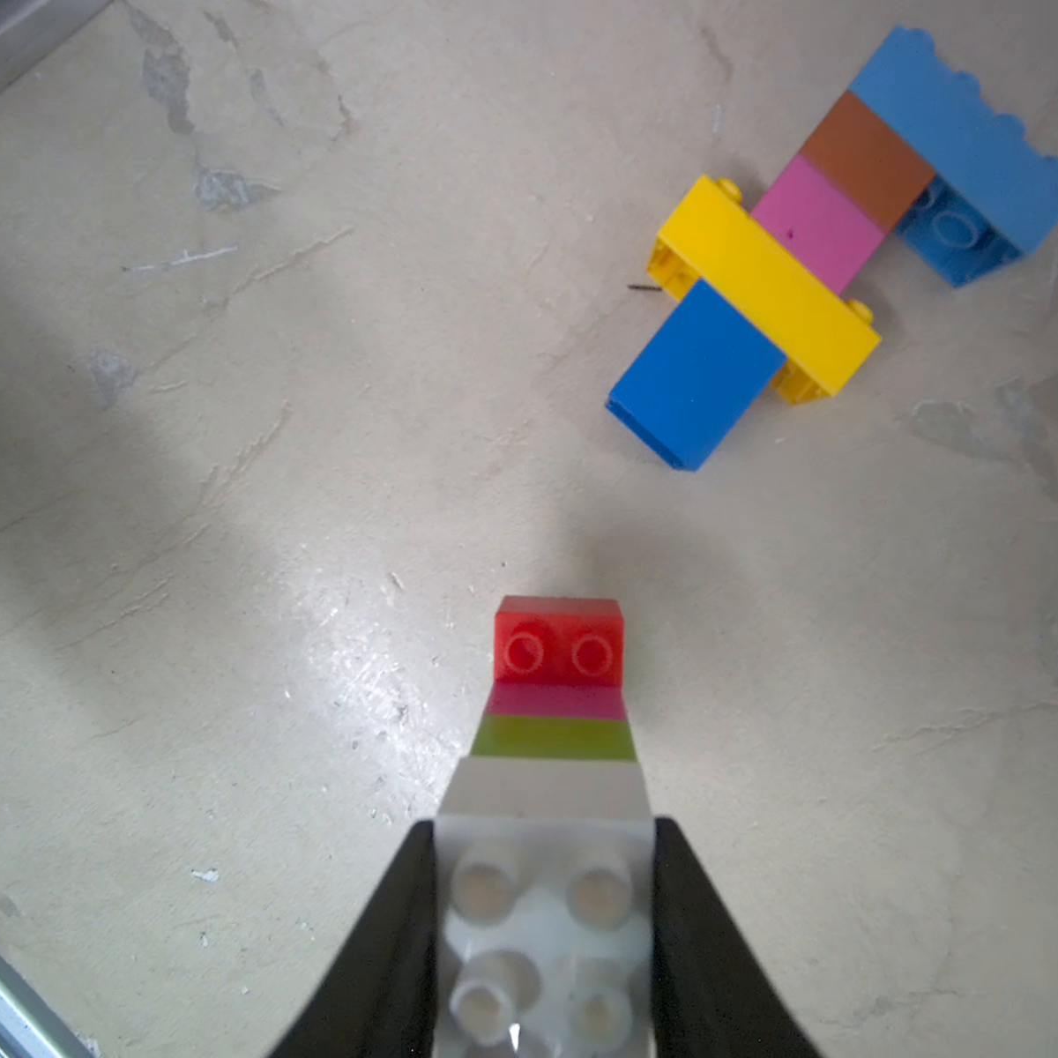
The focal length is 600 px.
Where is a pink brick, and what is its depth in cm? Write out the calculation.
Location: (812, 218)
Opposite edges: (773, 184), (863, 265)
Span in the image = √((863 - 773)² + (265 - 184)²) = 121 px
Physical span ≈ 3.1 cm
Distance from the camera = focal length · physical span / span in the image = 600 · 3.1 / 121 = 15.4 cm
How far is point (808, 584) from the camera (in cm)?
19.8
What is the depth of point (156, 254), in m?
0.199
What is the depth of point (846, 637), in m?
0.199
